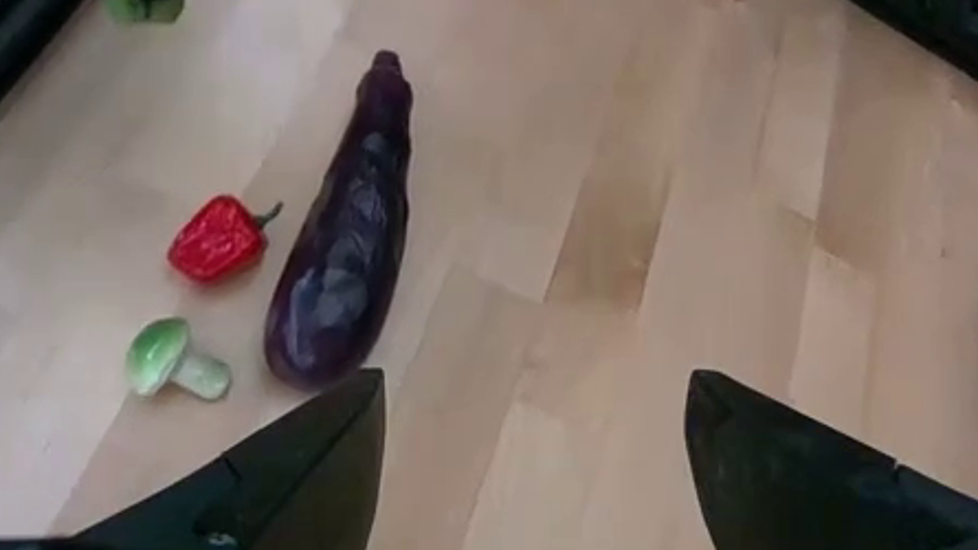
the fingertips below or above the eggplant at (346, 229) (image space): below
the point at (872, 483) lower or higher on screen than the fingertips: lower
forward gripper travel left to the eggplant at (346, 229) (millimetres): 166
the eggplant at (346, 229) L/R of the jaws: left
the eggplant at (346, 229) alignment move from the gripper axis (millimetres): 62 to the left, then 22 down
